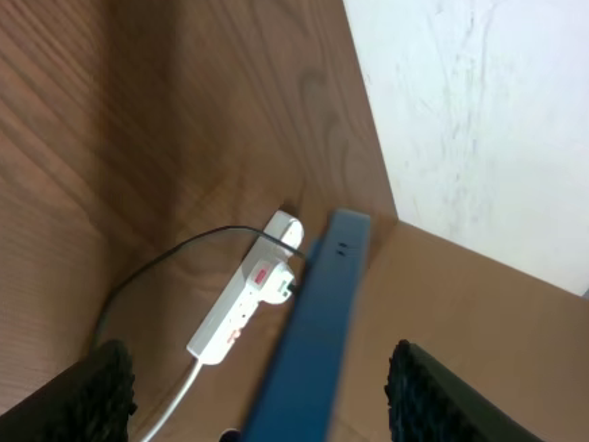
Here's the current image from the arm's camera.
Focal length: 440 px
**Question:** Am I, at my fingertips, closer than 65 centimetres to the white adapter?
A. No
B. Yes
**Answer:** B. Yes

